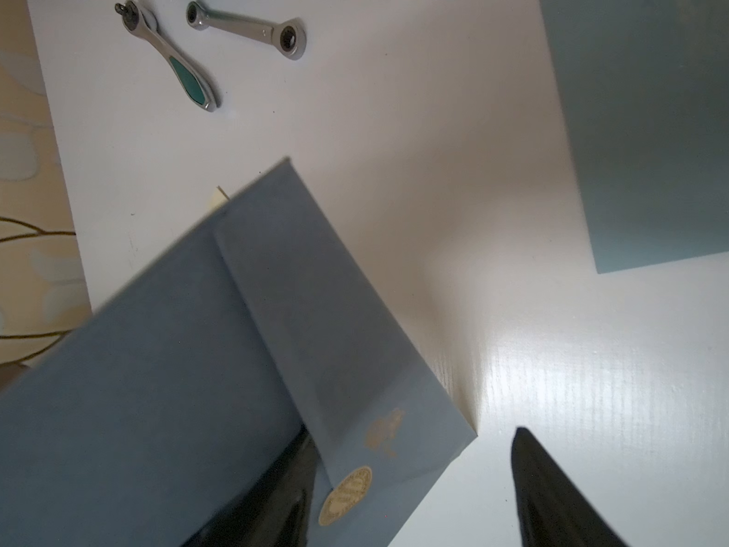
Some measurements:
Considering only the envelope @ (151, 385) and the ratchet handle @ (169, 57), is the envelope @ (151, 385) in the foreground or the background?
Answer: the foreground
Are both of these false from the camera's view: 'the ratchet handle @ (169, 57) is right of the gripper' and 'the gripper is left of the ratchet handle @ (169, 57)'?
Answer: yes
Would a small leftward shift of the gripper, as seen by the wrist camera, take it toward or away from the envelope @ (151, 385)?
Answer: toward
